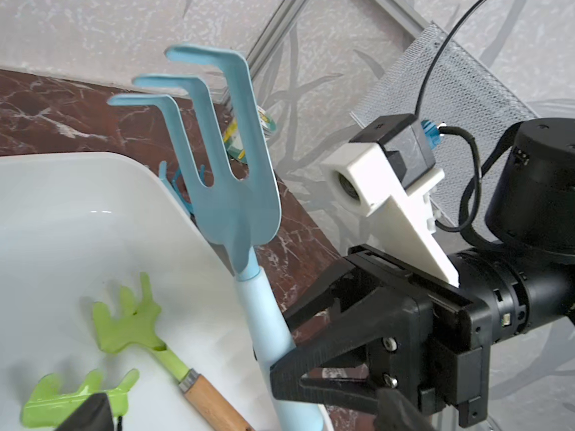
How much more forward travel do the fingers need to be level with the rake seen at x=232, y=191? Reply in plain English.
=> Roughly 92mm ahead of the tips.
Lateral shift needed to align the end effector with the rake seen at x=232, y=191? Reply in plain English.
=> 6mm left, approximately.
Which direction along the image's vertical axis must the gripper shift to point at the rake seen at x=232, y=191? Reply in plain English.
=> Go up to aim at the rake seen at x=232, y=191.
